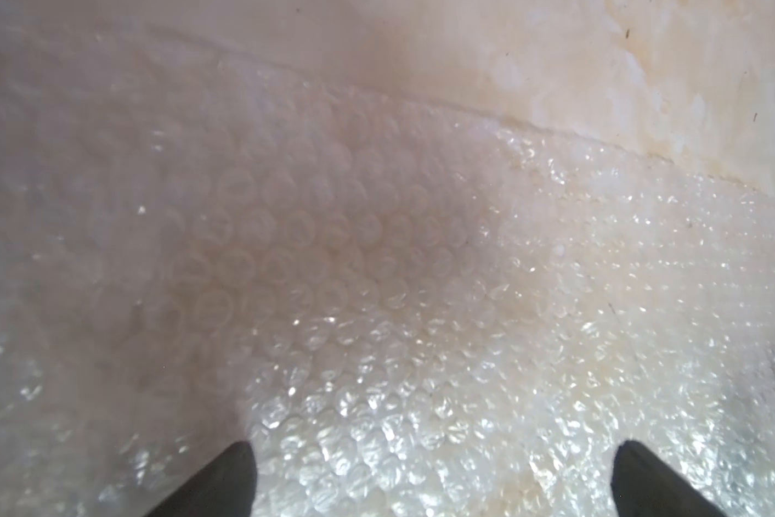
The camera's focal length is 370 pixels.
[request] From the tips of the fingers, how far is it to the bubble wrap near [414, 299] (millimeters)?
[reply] 48 mm
